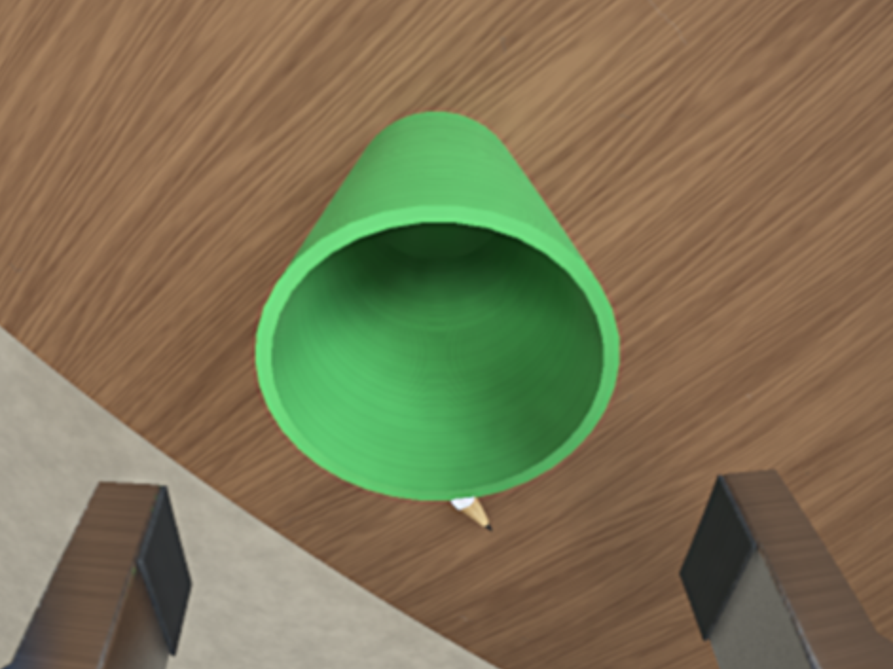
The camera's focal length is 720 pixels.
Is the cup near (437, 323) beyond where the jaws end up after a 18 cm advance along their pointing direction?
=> no
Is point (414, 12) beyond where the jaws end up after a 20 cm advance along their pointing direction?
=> no
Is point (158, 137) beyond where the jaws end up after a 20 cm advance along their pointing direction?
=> no
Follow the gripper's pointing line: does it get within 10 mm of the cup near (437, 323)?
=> no
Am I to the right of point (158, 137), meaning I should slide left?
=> yes
